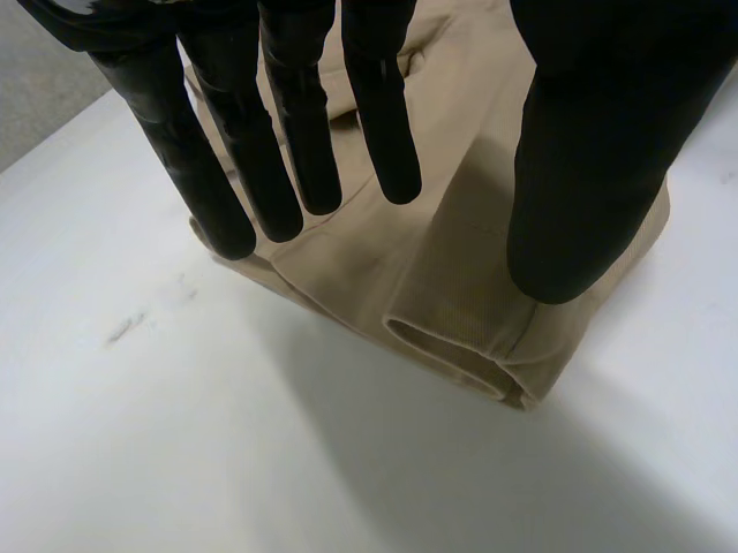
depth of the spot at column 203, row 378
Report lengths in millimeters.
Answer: 221 millimeters, roughly.
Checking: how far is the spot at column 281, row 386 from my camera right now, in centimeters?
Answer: Close to 20 centimeters.
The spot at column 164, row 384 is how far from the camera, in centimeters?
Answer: 23 centimeters from the camera.
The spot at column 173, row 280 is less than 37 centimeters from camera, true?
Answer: yes
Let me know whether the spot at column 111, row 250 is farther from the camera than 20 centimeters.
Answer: yes
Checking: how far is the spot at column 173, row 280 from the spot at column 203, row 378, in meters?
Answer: It's about 0.09 meters.
